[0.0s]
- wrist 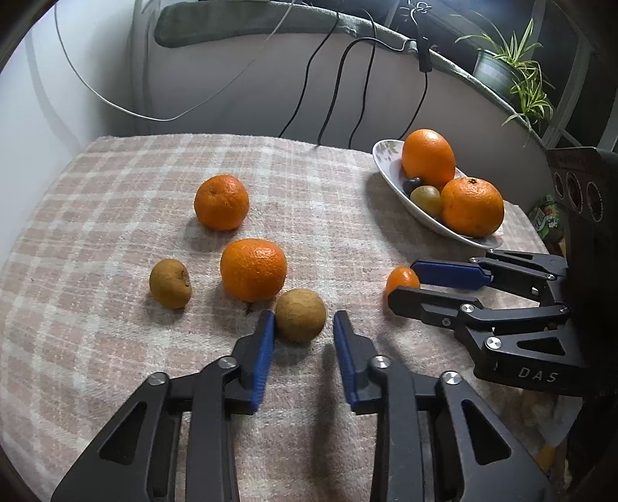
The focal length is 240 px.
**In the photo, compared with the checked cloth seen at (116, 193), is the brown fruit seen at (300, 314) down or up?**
down

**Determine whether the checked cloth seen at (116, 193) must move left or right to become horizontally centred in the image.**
right

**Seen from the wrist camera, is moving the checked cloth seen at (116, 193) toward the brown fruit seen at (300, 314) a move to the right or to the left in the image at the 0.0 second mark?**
right

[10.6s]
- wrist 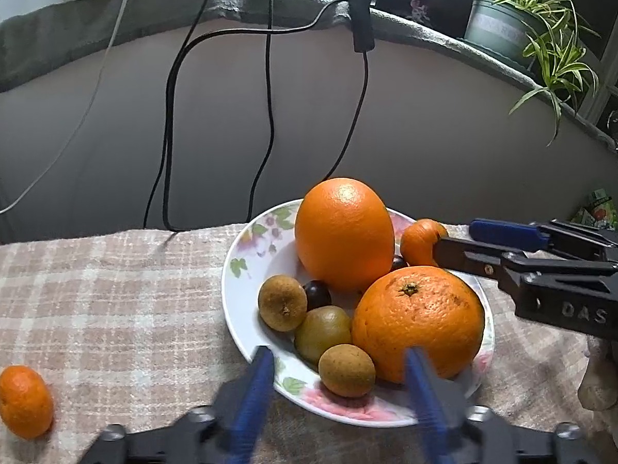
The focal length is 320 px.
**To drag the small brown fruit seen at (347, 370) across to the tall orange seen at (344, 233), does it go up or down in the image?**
up

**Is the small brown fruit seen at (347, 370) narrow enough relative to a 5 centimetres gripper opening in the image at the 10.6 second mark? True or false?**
true

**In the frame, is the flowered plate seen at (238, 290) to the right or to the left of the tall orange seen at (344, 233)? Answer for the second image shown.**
left

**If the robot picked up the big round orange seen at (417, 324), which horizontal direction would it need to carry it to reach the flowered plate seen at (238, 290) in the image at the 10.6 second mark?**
left

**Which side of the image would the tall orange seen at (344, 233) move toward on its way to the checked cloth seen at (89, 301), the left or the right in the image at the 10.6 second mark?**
left

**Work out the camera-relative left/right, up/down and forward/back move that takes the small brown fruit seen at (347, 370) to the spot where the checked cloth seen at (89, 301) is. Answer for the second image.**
16.8 centimetres left, then 2.6 centimetres up, then 2.0 centimetres forward

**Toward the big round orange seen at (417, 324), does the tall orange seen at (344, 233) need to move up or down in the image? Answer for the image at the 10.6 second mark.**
down

